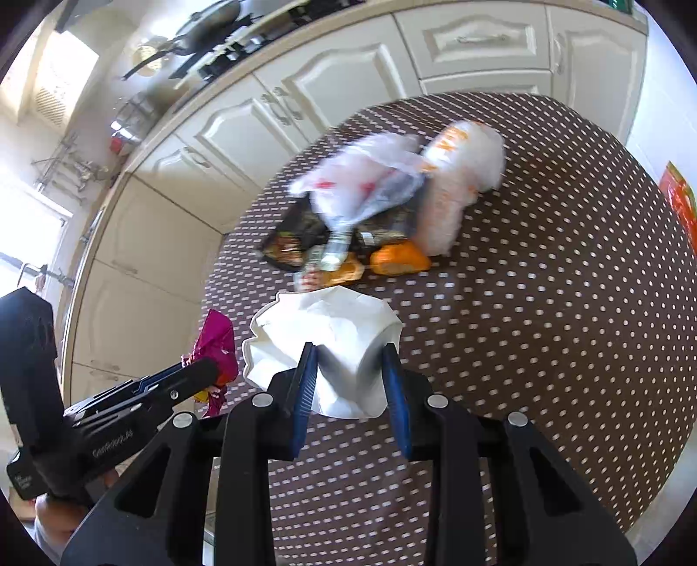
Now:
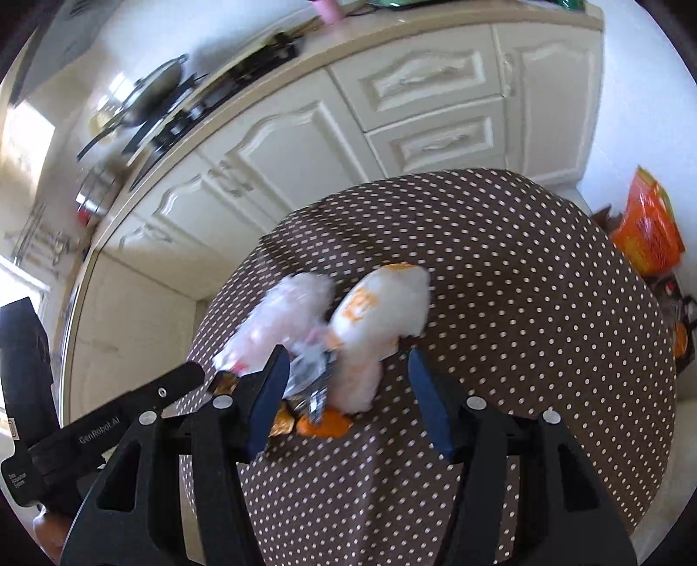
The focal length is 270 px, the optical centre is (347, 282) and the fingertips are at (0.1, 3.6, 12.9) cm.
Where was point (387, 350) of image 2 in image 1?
[468, 196]
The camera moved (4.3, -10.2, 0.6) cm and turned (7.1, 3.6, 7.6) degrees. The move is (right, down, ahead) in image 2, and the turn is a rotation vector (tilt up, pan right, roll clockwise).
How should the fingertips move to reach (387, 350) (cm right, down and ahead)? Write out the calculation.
Match in image 1: (468, 196)
Lens distortion: too large to triangulate
Estimated depth: about 18.8 cm
Right of the camera: about 2.9 cm
Down from the camera: about 4.9 cm
Offset = (right, down, depth) - fingertips = (2.9, 4.9, 18.8) - (0.1, 3.6, 12.9) = (2.8, 1.3, 5.9) cm
If I closed now, would that point be between the fingertips? no
